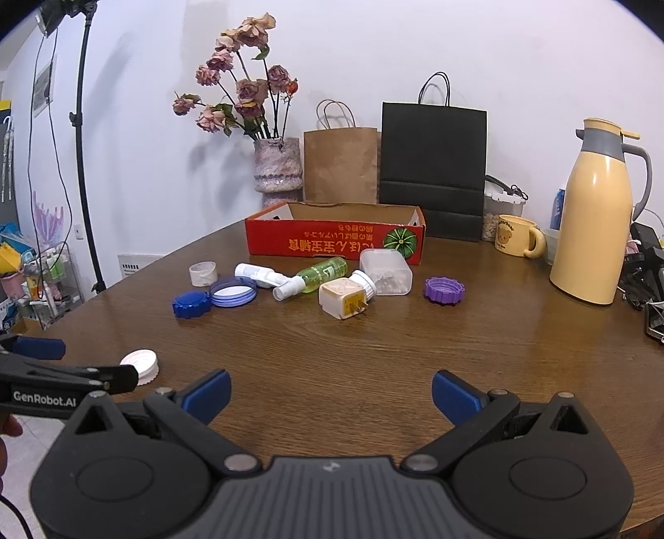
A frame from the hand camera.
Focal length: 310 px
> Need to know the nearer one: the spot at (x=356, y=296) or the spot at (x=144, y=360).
the spot at (x=144, y=360)
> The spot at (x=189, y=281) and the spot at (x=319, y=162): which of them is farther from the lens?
the spot at (x=319, y=162)
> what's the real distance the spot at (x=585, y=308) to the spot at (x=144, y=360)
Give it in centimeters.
60.4 centimeters
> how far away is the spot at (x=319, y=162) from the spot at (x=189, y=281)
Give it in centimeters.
49.2 centimeters
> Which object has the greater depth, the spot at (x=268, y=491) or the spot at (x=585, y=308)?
the spot at (x=585, y=308)
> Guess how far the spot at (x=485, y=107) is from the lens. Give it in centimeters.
63.0 centimeters
